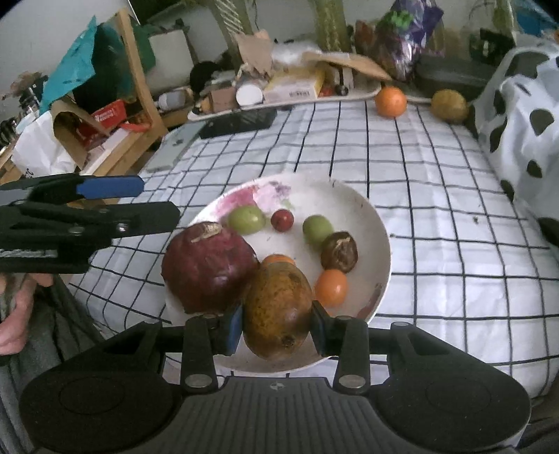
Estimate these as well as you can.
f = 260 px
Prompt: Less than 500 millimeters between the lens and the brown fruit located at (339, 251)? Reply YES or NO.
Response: YES

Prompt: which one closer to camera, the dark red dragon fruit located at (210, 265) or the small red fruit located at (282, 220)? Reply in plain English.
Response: Going with the dark red dragon fruit.

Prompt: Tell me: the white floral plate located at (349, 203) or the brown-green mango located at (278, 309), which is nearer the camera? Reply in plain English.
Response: The brown-green mango is closer to the camera.

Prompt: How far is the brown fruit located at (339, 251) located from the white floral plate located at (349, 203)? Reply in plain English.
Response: Somewhere around 62 millimeters.

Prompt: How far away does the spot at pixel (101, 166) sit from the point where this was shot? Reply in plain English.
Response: Approximately 661 millimeters.

